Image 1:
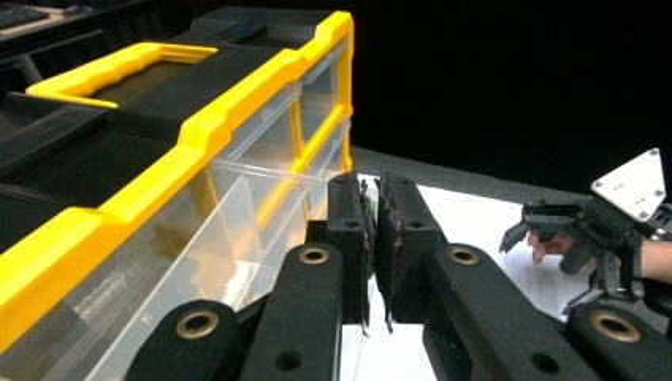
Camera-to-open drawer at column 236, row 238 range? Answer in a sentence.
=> The open drawer at column 236, row 238 has a depth from the camera of 19.2 centimetres.
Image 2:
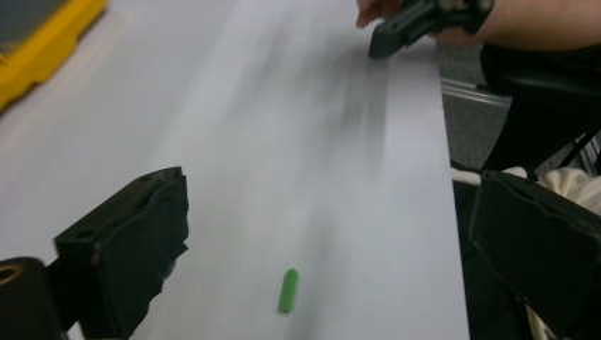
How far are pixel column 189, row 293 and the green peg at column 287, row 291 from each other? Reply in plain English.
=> Straight-line distance, pixel column 189, row 293 to the green peg at column 287, row 291: 5.9 centimetres.
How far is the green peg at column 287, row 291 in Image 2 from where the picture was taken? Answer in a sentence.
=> The distance between the lens and the green peg at column 287, row 291 in Image 2 is 18.6 centimetres.
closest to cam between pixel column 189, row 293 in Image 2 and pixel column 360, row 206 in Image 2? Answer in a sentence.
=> Of pixel column 189, row 293 in Image 2 and pixel column 360, row 206 in Image 2, the shallower in depth is pixel column 189, row 293 in Image 2.
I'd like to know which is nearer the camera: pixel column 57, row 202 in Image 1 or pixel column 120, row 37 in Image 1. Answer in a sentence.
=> Between pixel column 57, row 202 in Image 1 and pixel column 120, row 37 in Image 1, the one closer to the camera is pixel column 57, row 202 in Image 1.
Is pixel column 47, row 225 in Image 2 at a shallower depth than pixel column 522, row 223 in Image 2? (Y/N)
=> N.
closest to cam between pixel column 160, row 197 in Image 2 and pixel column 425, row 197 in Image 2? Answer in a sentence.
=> Out of pixel column 160, row 197 in Image 2 and pixel column 425, row 197 in Image 2, closest to the camera is pixel column 160, row 197 in Image 2.
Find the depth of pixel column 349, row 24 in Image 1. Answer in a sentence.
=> The distance from the camera to pixel column 349, row 24 in Image 1 is 35.1 centimetres.
